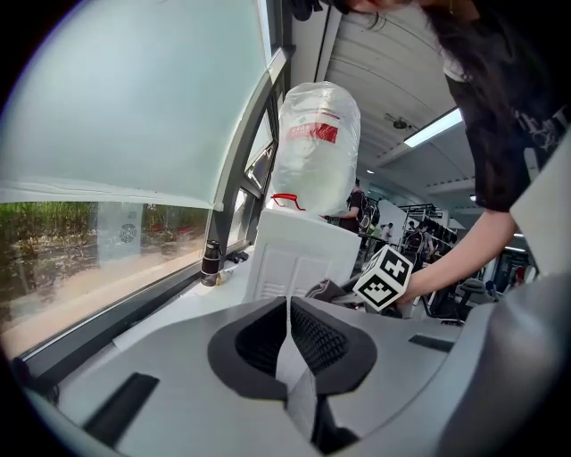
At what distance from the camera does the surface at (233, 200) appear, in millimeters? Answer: 829 mm.
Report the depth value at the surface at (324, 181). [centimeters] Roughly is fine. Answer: 36 cm.
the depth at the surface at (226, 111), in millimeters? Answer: 585 mm.
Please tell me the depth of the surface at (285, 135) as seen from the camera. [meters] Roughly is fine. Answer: 0.38 m.
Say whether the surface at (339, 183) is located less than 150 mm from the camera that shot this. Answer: No.
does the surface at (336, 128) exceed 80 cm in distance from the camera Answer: No.
